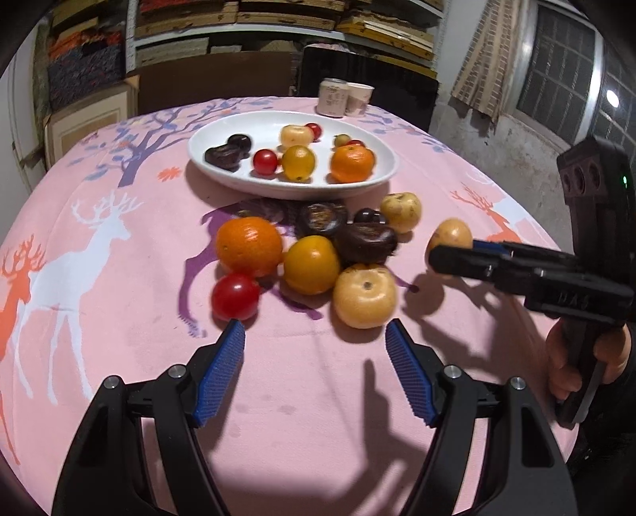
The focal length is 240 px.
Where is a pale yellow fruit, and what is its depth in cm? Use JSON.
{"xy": [400, 208], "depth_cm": 20.1}
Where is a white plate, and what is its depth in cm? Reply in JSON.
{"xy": [263, 126], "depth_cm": 33.4}
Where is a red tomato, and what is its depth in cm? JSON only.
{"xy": [235, 296], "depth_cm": 12.9}
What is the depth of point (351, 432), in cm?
10.6
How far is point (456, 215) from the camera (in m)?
0.271
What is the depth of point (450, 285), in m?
0.189
